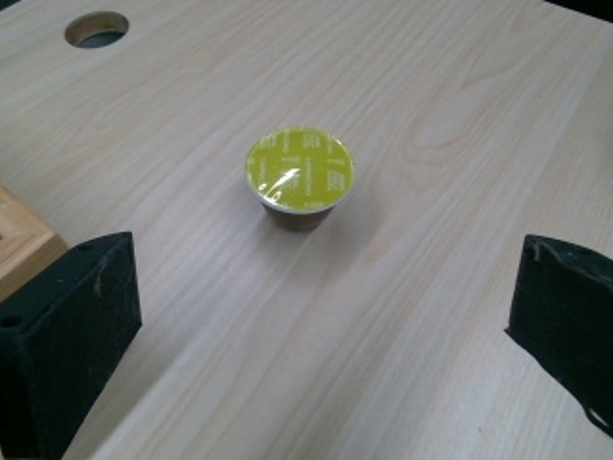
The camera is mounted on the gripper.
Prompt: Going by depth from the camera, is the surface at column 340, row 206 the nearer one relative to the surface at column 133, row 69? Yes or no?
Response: yes

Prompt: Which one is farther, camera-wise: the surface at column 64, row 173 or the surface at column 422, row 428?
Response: the surface at column 64, row 173

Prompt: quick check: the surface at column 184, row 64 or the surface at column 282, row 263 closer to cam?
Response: the surface at column 282, row 263

